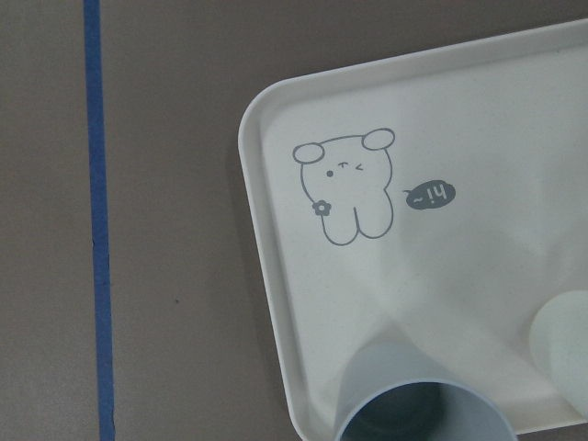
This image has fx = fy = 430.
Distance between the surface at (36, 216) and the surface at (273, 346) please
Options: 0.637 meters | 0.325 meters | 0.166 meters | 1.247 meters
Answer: 0.166 meters
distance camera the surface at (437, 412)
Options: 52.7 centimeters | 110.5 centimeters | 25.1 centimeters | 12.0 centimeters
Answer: 25.1 centimeters
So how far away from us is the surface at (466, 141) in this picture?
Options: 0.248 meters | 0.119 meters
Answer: 0.248 meters
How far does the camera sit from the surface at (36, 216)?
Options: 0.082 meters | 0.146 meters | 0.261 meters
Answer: 0.261 meters
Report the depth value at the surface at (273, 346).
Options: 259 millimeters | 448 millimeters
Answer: 259 millimeters
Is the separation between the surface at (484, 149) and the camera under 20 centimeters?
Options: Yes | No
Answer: No
